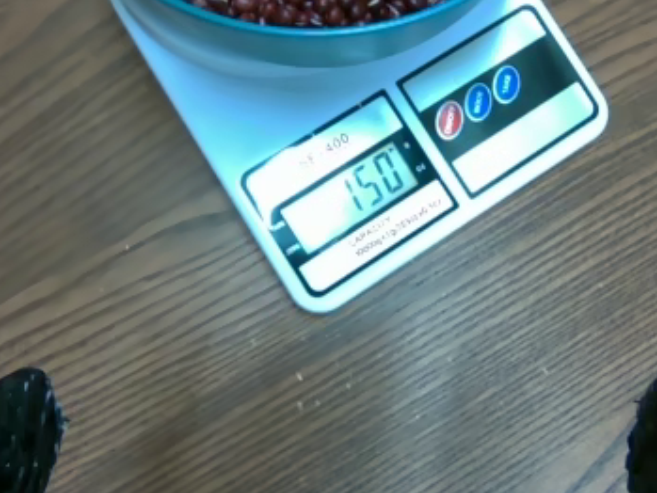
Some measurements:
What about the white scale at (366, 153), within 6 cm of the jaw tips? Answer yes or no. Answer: no
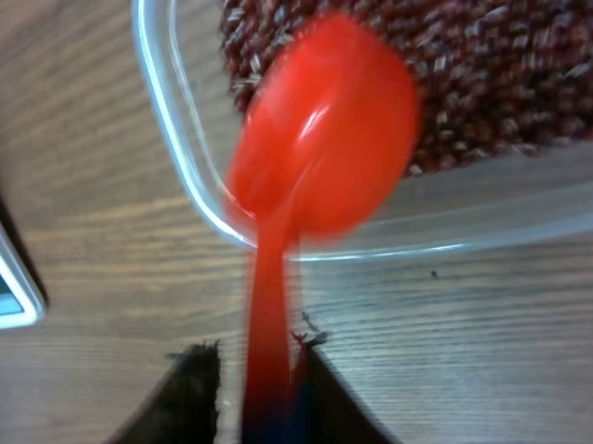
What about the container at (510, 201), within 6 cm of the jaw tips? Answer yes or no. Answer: no
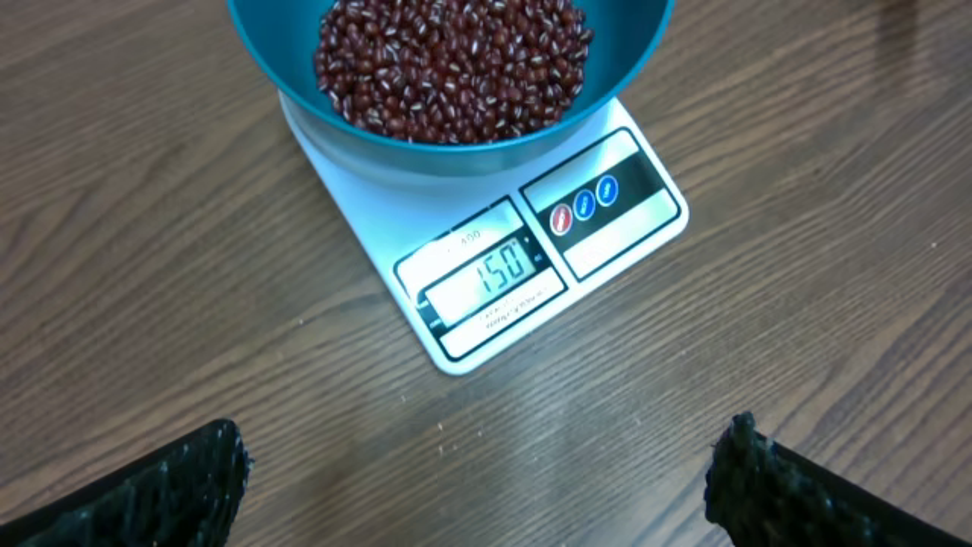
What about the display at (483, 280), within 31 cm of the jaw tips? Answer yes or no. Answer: yes
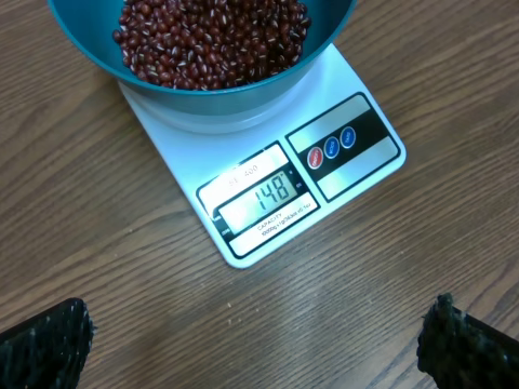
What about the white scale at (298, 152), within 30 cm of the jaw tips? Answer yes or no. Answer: yes
